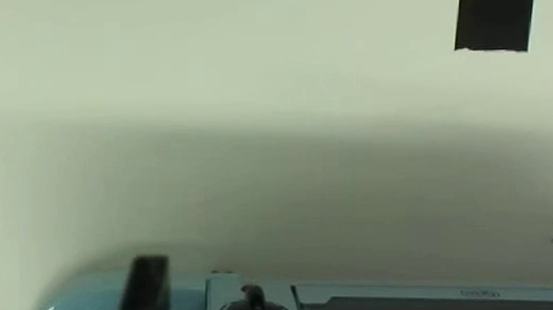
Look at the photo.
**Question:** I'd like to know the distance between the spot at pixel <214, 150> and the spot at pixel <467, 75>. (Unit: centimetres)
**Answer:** ~17.9 centimetres

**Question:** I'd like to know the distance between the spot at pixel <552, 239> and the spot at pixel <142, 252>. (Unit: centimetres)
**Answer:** ~29.4 centimetres

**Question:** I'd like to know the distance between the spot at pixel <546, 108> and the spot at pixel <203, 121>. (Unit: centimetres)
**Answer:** ~23.5 centimetres

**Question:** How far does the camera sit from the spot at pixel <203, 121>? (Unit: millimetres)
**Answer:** ~526 millimetres

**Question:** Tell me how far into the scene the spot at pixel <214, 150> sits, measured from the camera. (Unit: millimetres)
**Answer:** ~532 millimetres

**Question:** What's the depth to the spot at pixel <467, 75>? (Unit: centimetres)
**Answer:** ~53.6 centimetres

